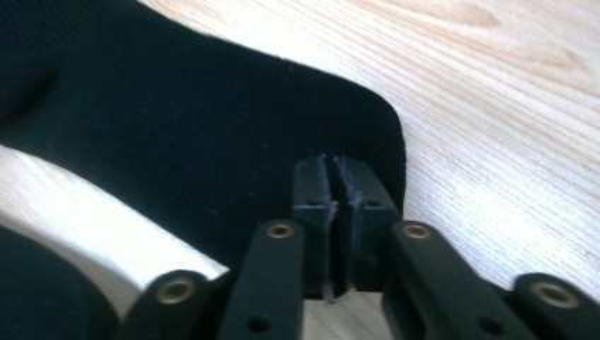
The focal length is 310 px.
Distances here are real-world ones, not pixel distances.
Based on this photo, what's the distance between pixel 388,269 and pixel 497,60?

Approx. 106mm.

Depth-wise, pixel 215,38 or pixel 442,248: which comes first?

Pixel 442,248.

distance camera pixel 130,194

Approx. 118mm.

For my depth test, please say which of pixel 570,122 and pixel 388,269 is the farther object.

Pixel 570,122.

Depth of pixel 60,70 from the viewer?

Approx. 133mm.

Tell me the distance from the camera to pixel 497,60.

Approx. 125mm.

